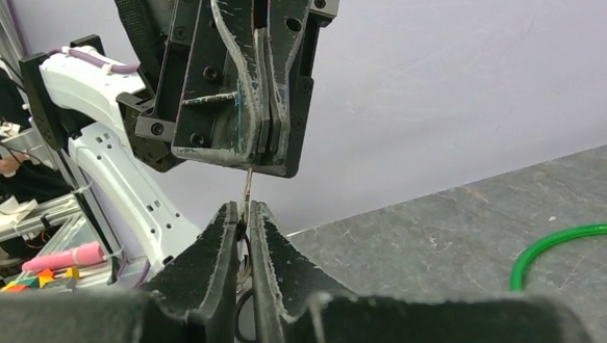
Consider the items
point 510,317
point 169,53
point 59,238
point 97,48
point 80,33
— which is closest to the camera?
point 510,317

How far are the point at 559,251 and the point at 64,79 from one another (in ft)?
1.928

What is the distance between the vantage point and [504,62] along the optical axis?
0.769 m

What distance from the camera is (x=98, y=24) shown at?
0.689 metres

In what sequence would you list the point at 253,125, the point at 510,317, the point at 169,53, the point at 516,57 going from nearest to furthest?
the point at 510,317
the point at 253,125
the point at 169,53
the point at 516,57

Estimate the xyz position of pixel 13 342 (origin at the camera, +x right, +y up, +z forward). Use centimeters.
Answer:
(-2.1, -1.2, 3.0)

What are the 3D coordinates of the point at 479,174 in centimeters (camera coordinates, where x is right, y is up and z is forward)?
(30.9, -0.4, 84.3)

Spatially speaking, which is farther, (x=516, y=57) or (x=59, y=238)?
(x=59, y=238)

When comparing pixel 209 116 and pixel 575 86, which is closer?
pixel 209 116

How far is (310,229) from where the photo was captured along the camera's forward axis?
0.777 meters

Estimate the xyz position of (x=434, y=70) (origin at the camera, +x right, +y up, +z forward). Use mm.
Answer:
(213, 168, 766)

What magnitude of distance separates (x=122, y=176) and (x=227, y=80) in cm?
35.6

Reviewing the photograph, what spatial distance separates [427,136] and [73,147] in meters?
0.574

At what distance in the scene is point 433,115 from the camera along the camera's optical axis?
2.608 feet

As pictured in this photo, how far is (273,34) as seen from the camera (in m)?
0.176

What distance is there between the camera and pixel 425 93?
779 mm

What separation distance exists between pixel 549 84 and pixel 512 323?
2.826 ft

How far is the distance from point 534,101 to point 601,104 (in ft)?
0.361

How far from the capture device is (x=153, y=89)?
305mm

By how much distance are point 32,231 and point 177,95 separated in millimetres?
1253

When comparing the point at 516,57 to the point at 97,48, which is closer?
the point at 97,48

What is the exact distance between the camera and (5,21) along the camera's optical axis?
2.172 feet

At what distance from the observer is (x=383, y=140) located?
806 mm
